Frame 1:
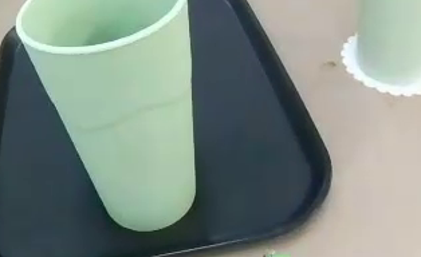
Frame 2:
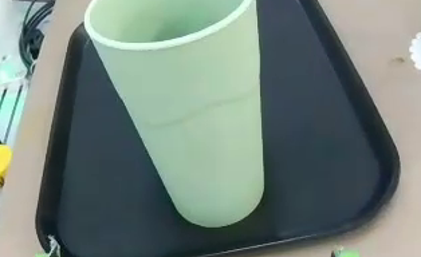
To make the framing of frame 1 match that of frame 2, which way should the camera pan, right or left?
Left.

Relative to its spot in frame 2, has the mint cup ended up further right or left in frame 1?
Left.

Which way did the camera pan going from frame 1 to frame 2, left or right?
Left.

